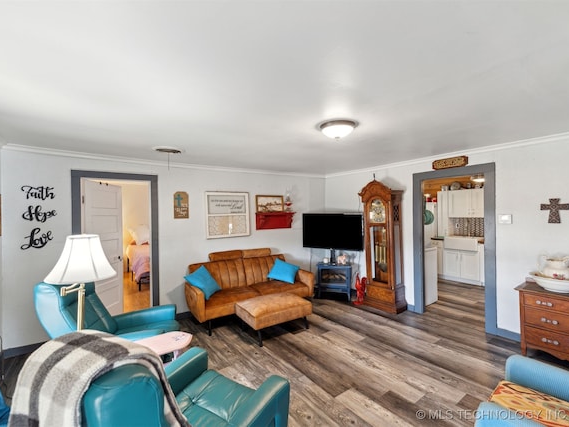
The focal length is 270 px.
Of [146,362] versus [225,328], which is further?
[225,328]

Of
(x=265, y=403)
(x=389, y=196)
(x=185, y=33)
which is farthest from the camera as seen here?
(x=389, y=196)

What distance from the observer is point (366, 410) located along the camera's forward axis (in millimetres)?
2116

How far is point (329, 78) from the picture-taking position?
153cm

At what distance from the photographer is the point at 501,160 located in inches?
128

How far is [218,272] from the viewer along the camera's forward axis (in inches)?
161

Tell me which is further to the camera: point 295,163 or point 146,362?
point 295,163

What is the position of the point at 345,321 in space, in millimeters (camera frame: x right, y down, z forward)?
(867, 1544, 3811)

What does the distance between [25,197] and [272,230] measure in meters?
3.47

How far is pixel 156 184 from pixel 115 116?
1891 mm

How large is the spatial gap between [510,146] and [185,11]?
3.70 metres

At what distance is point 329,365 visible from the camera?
2.73m

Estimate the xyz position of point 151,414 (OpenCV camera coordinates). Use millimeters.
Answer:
(-385, 580, 757)

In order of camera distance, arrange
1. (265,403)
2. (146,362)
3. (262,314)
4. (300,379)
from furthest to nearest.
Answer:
1. (262,314)
2. (300,379)
3. (265,403)
4. (146,362)

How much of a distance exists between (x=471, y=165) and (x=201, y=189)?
384cm

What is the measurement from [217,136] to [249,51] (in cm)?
146

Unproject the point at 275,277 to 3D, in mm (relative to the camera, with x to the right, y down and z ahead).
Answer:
(-156, 1064, 4404)

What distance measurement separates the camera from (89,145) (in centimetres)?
288

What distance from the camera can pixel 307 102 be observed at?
1.86 metres

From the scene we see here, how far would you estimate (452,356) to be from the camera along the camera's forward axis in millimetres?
2880

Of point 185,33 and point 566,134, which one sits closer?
point 185,33

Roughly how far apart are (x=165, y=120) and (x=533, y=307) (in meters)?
3.94

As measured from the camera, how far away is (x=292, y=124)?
7.60 ft
